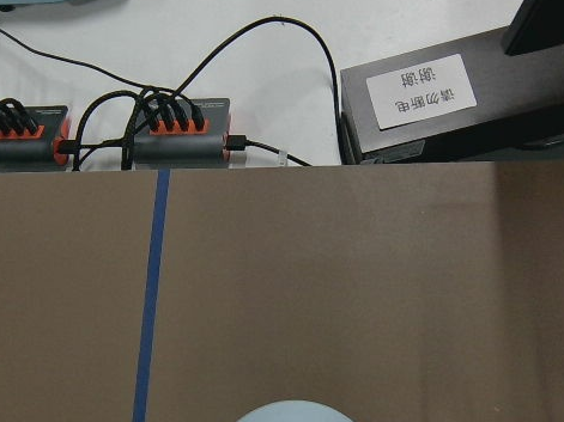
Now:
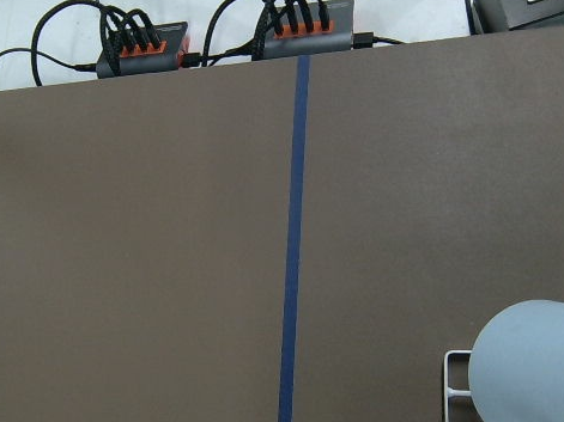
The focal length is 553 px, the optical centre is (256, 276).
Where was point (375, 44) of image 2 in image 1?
[247, 148]
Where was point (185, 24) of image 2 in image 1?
[64, 108]
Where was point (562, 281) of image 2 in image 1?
[388, 415]
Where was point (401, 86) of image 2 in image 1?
[253, 209]
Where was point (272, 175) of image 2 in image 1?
[127, 289]
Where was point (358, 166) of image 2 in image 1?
[209, 287]
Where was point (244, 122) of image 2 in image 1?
[103, 232]
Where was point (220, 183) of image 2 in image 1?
[76, 293]
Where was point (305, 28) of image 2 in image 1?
[179, 127]
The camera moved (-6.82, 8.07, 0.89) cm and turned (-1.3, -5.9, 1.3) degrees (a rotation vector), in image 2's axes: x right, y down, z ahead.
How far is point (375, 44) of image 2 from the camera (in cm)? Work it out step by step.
In image 1: (247, 148)
Lens distortion: small
Without the rotation = (247, 148) rotated by (1.3, 5.9, -1.3) degrees = (301, 134)
Shift in y = 134 − 44 = 90 px
Pixels from centre = 134 − 276 = -142 px
Depth = (focal length × move down − pixels from centre × move ahead) / shift = (553 × 8.07 − (-142) × 0.89) / 90 = (4462.71 − (-126.38)) / 90 = 4589.09 / 90 = 51.0 cm
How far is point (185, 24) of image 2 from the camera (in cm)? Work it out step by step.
In image 1: (64, 108)
Lens distortion: small
Without the rotation = (64, 108) rotated by (1.3, 5.9, -1.3) degrees = (121, 103)
Shift in y = 103 − 24 = 79 px
Pixels from centre = 103 − 276 = -173 px
Depth = (focal length × move down − pixels from centre × move ahead) / shift = (553 × 8.07 − (-173) × 0.89) / 79 = (4462.71 − (-153.97)) / 79 = 4616.68 / 79 = 58.4 cm
